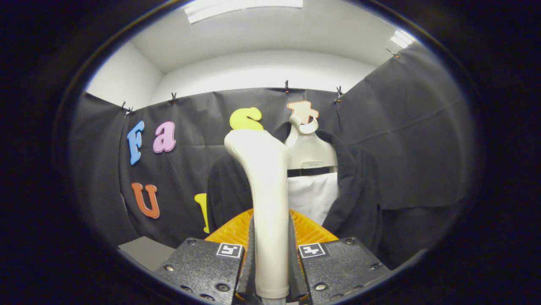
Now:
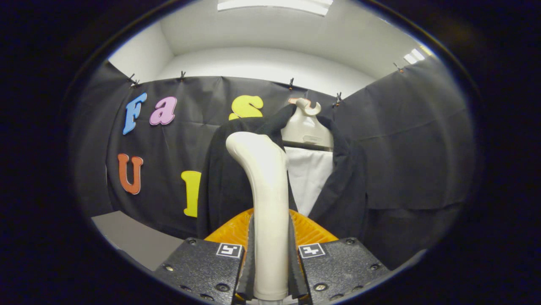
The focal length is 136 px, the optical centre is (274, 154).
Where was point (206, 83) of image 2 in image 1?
[199, 101]
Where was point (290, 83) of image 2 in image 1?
[286, 86]
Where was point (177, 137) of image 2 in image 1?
[183, 162]
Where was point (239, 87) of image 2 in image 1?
[233, 100]
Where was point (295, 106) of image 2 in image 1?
[289, 124]
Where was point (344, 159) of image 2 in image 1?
[350, 181]
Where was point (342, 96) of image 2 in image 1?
[343, 90]
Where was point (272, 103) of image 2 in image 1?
[271, 111]
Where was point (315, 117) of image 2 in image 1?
[313, 133]
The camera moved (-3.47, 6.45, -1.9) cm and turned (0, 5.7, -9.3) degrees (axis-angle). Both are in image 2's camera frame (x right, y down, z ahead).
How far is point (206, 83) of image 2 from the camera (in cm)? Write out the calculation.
Same point in image 1: (199, 101)
Lens distortion: too large to triangulate
Estimated depth ≈ 68.0 cm
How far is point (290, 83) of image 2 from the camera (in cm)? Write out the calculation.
Same point in image 1: (286, 86)
Lens distortion: too large to triangulate
Estimated depth ≈ 83.2 cm
